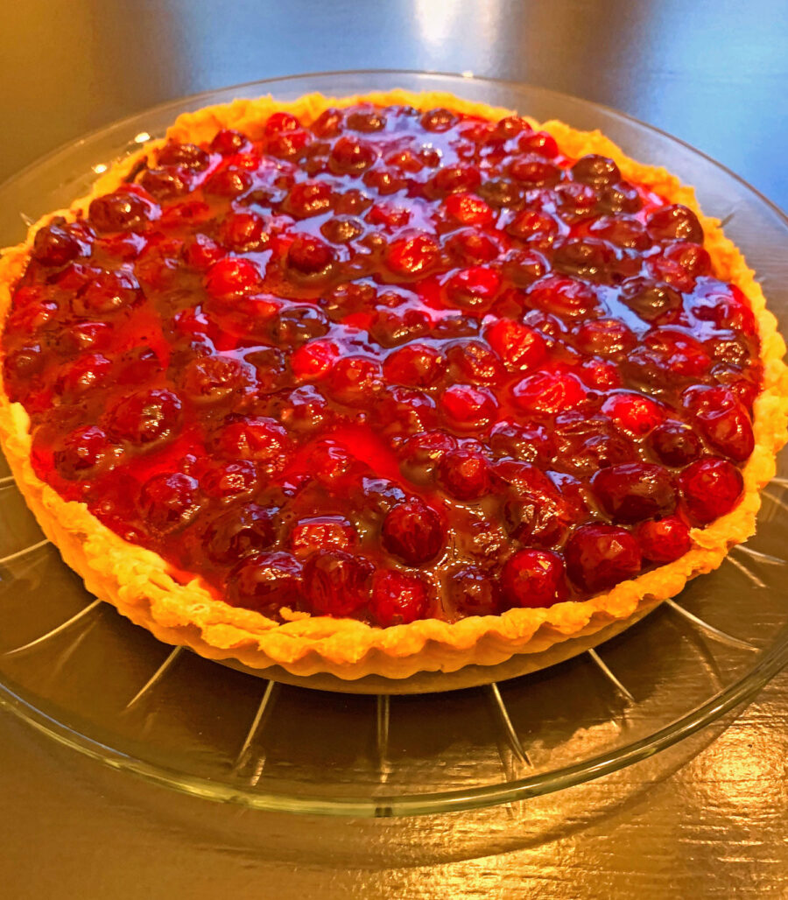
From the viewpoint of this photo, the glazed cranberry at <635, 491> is 31 cm away.
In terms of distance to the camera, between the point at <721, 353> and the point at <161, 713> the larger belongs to the point at <721, 353>.
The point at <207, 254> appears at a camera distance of 38 cm.
